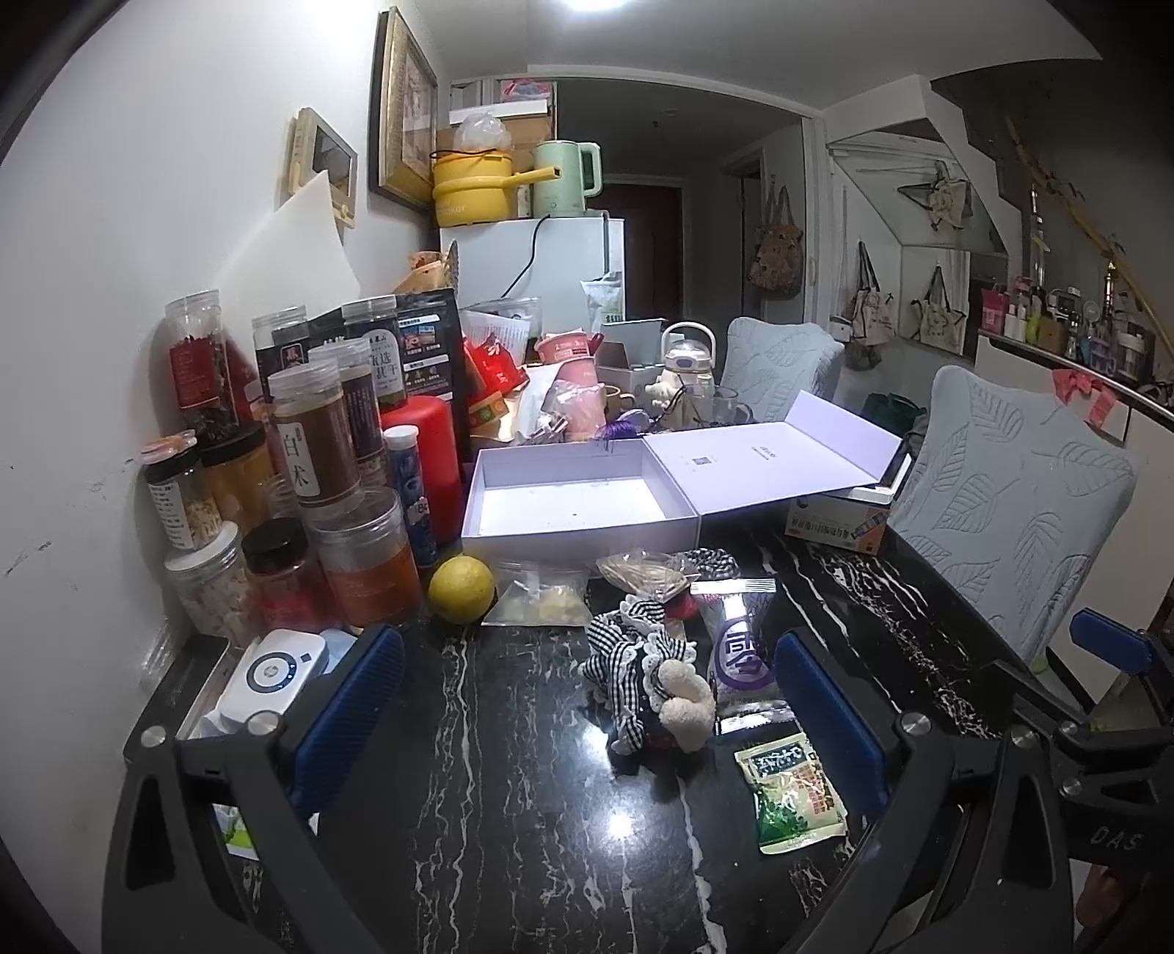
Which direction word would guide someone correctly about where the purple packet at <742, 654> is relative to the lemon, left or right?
Right
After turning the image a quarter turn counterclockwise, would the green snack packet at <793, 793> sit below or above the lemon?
Above
